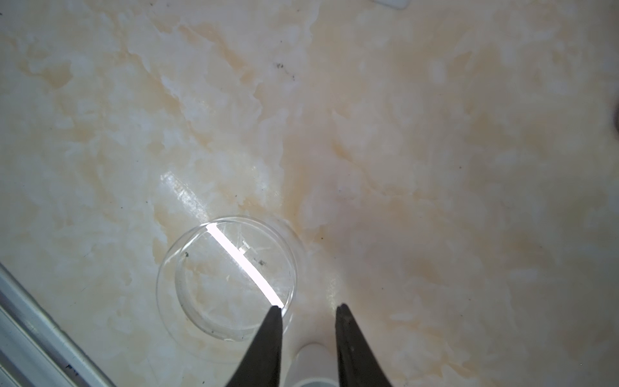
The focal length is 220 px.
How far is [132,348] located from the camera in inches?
6.29

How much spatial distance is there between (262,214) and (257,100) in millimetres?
75

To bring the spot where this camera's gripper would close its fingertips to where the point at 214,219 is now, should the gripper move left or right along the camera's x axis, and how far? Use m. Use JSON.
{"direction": "left", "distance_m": 0.066}

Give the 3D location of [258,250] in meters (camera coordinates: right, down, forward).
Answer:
(-0.036, 0.039, 0.157)

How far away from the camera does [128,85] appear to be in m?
0.148

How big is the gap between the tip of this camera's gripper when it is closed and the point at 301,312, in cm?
7.4

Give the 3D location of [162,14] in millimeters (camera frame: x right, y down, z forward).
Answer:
(-98, -113, 146)

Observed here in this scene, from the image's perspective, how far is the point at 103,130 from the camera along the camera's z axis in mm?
150

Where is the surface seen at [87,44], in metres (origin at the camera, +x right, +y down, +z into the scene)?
(-0.148, -0.094, 0.146)

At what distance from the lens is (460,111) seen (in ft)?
0.505

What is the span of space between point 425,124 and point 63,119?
0.826 feet

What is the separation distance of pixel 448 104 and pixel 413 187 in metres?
0.060

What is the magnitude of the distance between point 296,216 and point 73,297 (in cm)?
17.1

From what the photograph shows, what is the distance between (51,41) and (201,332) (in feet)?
0.702

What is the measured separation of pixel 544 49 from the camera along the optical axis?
0.153 meters

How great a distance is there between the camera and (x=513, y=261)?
162mm

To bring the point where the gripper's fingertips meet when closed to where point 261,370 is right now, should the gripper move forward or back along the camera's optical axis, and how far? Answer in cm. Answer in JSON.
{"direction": "back", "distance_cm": 3.3}

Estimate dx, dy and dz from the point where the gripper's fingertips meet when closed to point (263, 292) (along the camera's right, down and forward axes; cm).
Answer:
(-3.1, 1.8, 6.5)

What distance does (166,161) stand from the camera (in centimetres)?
15.2

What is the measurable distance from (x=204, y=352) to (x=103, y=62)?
8.03 inches

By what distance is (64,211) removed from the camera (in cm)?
15.3

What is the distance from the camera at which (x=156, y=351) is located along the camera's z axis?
0.160m
